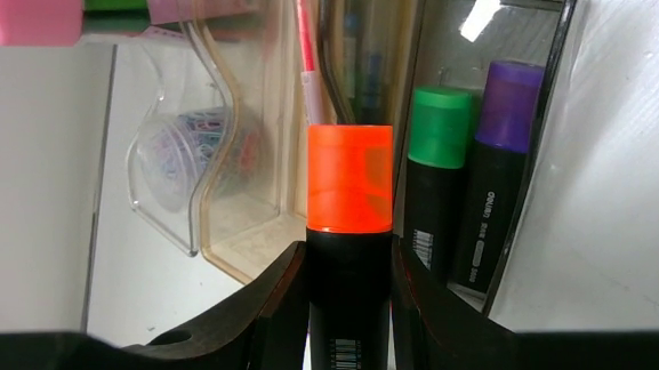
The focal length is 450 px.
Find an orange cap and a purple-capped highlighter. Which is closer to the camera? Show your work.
Orange cap: at (350, 182), depth ≈ 12.9 cm
Purple-capped highlighter: at (493, 170), depth ≈ 18.6 cm
Comparison: 12.9 < 18.6
Answer: orange cap
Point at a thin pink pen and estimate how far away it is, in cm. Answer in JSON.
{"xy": [305, 50], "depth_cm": 23.8}
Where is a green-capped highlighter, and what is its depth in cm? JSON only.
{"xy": [434, 176], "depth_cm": 20.1}
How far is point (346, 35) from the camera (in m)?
0.216
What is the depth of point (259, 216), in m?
0.284
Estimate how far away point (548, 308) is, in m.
0.209
